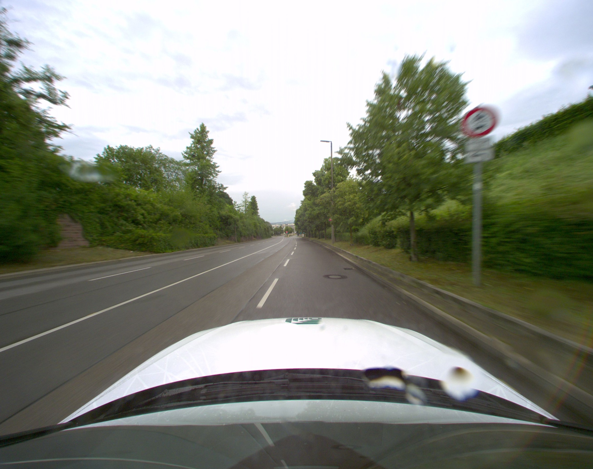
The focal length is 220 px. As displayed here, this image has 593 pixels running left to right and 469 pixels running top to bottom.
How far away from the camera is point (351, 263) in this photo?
429 inches

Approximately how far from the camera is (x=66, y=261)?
35.8ft

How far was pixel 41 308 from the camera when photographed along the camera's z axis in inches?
185

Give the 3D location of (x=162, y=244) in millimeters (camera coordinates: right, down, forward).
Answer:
(-10890, 873, 17458)

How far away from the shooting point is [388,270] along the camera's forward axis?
24.1 ft

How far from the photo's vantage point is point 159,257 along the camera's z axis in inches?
602

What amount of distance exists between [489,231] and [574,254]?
174cm

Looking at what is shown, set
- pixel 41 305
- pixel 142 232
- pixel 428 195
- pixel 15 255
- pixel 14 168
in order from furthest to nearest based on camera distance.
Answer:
pixel 142 232, pixel 14 168, pixel 15 255, pixel 428 195, pixel 41 305

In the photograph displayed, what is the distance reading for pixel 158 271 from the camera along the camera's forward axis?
368 inches

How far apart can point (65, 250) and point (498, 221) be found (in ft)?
61.8

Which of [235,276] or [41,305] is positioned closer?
[41,305]

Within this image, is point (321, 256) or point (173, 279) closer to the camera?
point (173, 279)

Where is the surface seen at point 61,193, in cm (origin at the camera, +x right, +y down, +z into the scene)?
(-1395, -228, 1295)

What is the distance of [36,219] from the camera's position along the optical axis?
10043mm

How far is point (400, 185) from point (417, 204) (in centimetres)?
69

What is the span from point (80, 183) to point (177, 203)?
10.8m

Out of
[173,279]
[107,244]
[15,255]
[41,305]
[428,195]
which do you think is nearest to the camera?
[41,305]

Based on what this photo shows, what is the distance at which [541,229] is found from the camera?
13.6 ft

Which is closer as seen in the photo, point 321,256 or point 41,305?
point 41,305

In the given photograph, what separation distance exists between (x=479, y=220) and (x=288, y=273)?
616cm

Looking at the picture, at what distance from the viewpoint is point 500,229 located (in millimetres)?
4980

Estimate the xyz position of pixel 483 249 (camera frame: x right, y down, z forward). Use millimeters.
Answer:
(4549, 389, 5528)

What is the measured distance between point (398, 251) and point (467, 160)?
6846 mm
